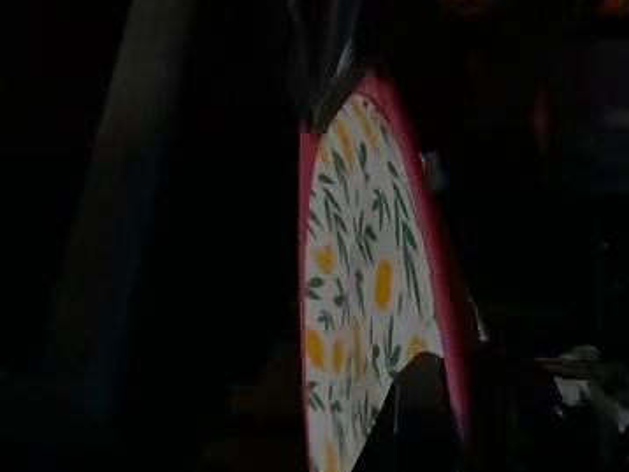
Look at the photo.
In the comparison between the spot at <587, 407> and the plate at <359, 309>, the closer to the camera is the plate at <359, 309>.
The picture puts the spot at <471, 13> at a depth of 0.631 m.
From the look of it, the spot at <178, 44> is 0.856 m from the camera.
